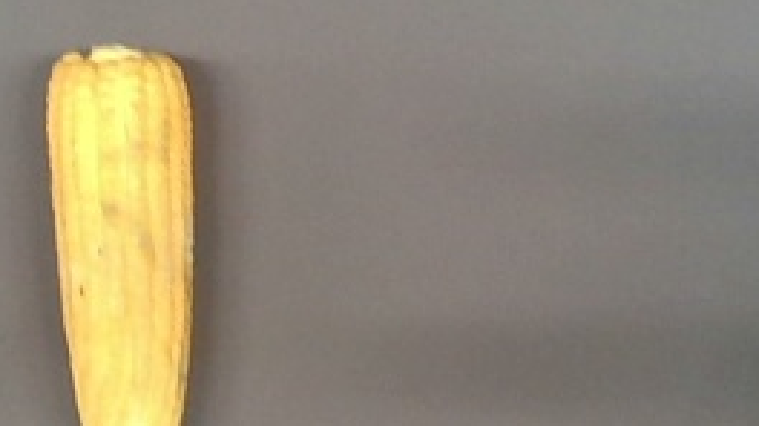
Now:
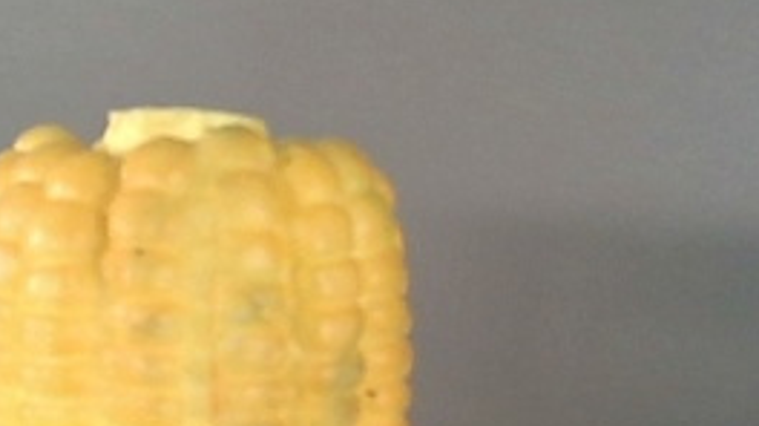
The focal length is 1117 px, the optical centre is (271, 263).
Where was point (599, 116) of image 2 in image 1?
out of view
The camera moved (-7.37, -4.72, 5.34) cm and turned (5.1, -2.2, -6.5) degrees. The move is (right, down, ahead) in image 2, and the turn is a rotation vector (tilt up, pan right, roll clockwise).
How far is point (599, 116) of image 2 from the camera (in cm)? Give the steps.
In image 1: out of view, so can't triangulate
Depth ~ 35.7 cm
